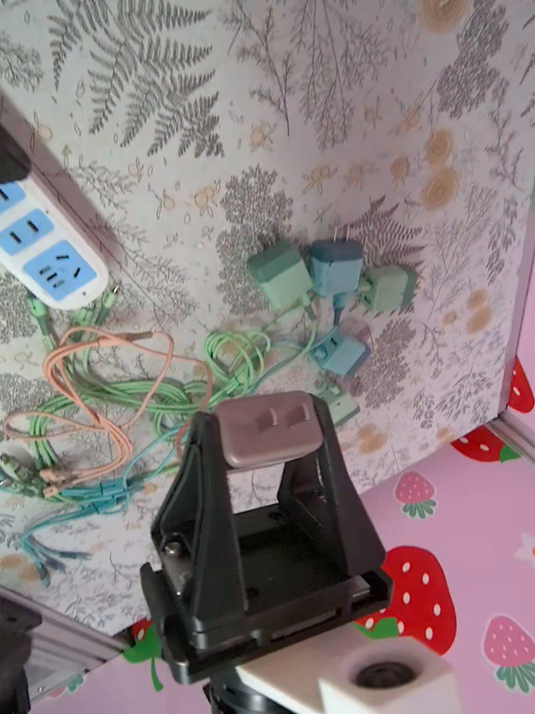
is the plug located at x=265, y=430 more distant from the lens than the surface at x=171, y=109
no
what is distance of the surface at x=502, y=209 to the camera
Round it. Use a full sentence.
The camera sees the surface at x=502, y=209 at a depth of 21 inches.
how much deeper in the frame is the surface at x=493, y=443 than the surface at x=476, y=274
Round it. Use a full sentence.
With the surface at x=476, y=274 set to zero depth, the surface at x=493, y=443 sits at 11 inches.
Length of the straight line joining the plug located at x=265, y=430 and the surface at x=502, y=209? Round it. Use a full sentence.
Between the plug located at x=265, y=430 and the surface at x=502, y=209, the distance is 18 inches.
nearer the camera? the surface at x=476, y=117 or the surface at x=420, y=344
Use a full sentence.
From the camera's viewpoint, the closer of the surface at x=476, y=117 and the surface at x=420, y=344 is the surface at x=476, y=117.
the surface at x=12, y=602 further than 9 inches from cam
yes
